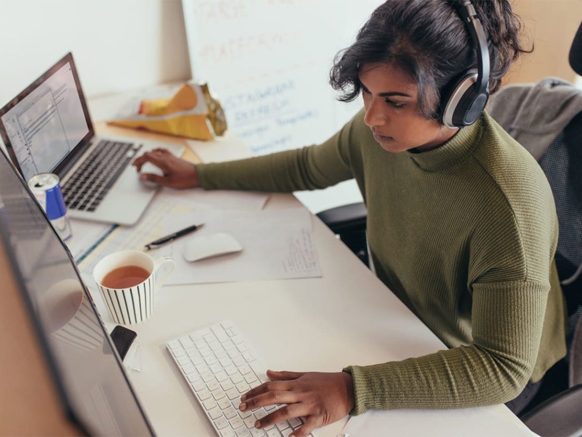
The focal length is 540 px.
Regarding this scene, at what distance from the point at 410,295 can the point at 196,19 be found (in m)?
0.95

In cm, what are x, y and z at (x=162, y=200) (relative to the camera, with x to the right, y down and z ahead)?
(-28, -4, 117)

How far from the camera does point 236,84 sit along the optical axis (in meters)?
1.64

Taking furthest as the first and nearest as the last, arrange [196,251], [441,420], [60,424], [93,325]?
[196,251] → [441,420] → [93,325] → [60,424]

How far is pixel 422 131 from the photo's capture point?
0.81 m

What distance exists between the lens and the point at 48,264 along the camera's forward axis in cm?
49

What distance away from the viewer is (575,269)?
3.30ft

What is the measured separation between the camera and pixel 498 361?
0.75 meters

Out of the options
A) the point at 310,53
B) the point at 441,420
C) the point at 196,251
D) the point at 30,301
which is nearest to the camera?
the point at 30,301

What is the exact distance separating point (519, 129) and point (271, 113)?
88 cm

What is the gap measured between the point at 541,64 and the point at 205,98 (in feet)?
3.71

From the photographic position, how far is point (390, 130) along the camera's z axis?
2.71ft

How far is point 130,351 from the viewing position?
807 mm

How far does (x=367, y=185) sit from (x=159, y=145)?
0.55m

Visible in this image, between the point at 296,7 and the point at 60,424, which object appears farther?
the point at 296,7

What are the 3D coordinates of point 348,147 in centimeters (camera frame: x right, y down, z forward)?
(12, -15, 112)

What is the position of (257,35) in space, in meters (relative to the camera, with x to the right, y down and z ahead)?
(-0.10, -0.53, 1.58)

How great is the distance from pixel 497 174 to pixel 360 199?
134 cm

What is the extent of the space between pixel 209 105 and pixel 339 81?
1.76 ft

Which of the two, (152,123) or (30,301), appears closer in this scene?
(30,301)

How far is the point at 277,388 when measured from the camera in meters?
0.74

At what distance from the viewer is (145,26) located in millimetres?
1434

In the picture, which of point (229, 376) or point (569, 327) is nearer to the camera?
point (229, 376)
